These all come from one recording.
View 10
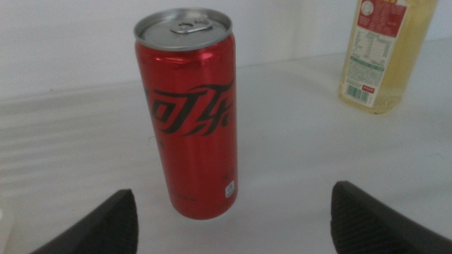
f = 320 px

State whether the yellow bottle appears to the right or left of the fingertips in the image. right
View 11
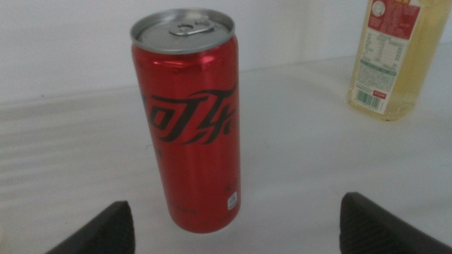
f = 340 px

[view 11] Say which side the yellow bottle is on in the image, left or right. right
